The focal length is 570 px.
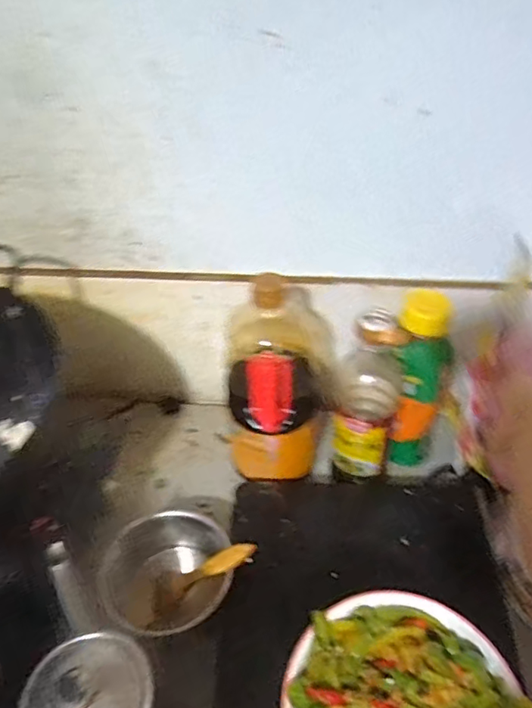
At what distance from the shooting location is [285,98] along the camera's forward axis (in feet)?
1.895

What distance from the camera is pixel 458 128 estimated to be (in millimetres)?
593

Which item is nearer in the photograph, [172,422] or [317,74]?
[317,74]

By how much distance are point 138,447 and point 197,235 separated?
0.300 metres

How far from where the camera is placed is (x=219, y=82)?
0.576 m

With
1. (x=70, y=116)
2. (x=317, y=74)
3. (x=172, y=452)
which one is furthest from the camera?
(x=172, y=452)

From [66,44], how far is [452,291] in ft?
1.626

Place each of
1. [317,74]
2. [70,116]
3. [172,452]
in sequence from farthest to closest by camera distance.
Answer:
[172,452] > [70,116] > [317,74]

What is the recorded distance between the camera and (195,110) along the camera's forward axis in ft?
1.965

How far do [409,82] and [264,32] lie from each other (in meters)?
0.146

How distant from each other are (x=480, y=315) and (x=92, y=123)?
1.617 feet

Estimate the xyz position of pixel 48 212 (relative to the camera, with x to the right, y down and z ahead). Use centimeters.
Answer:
(-26.0, -16.9, 68.2)

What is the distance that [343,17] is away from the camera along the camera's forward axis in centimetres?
51.8

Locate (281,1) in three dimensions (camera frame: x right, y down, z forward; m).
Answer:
(0.014, -0.322, 0.522)

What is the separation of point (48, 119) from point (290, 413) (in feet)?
1.354

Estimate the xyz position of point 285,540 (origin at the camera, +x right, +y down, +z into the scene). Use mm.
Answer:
(21, 204, 619)

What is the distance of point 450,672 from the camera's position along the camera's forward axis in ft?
1.519

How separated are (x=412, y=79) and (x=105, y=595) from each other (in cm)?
58.3

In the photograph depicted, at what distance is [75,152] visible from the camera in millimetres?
639

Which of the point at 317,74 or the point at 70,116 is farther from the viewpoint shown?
the point at 70,116

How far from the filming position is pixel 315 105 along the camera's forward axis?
1.889 ft

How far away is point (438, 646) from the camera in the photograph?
0.481 meters

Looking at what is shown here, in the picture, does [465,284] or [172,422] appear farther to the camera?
[172,422]
